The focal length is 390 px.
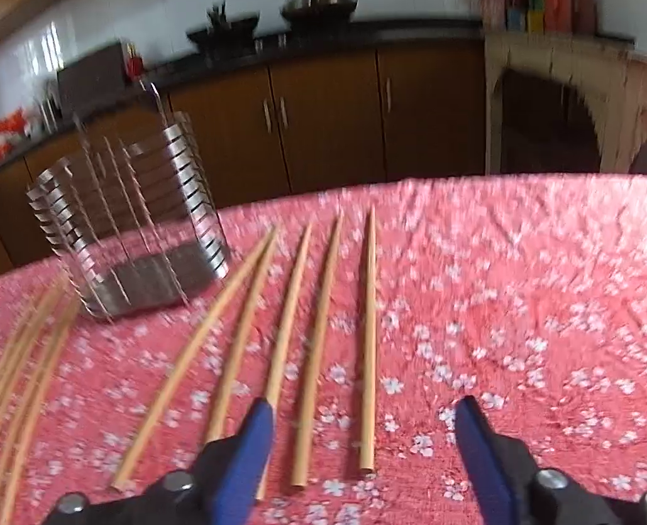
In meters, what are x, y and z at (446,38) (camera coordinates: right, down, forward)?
(0.408, -0.818, 1.167)

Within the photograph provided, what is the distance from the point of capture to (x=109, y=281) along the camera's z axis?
0.955 feet

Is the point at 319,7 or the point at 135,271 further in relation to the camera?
the point at 319,7

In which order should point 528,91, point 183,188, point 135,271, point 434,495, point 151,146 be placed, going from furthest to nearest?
point 528,91
point 135,271
point 183,188
point 151,146
point 434,495

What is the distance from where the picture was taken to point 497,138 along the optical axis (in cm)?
128.7

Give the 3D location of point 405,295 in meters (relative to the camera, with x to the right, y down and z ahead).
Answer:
(0.057, 0.023, 0.263)

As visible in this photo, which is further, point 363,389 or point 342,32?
point 342,32

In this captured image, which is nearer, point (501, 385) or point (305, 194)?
point (501, 385)

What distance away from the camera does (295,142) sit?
4.533ft

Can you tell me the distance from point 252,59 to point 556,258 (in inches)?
49.01

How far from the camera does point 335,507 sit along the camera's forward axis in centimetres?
14.7

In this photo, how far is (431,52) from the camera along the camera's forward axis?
1198 millimetres

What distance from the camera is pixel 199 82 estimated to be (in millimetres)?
1222

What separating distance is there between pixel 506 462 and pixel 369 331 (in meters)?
0.160

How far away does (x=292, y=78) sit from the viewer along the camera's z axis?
1.245 metres

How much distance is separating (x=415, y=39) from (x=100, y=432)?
1.398 metres

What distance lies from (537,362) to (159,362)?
0.799 ft

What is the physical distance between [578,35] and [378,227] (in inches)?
69.70

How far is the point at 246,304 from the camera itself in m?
0.276

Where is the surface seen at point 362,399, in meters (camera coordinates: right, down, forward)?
(0.020, 0.071, 0.192)

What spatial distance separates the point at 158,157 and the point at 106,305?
13.6cm

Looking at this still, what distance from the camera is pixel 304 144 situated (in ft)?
4.543

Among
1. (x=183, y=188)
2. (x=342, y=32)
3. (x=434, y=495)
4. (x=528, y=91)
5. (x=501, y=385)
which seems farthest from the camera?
(x=342, y=32)
